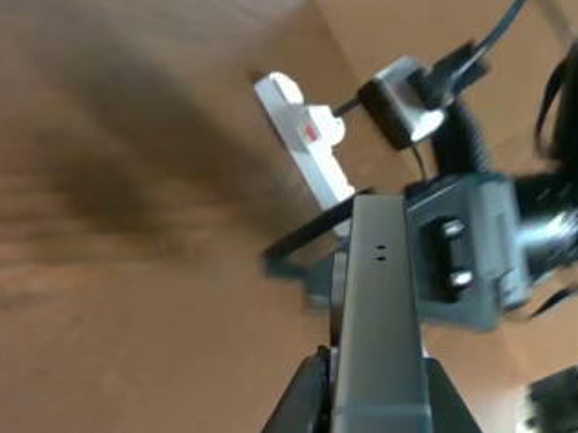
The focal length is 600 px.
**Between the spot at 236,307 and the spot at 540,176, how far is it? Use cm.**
26.3 cm

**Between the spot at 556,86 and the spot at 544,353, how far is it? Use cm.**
84.1 cm

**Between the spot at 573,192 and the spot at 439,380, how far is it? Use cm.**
25.2 cm

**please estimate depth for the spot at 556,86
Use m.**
0.289 m

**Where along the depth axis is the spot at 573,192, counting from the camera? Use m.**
0.296 m

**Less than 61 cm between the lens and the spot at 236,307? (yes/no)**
yes

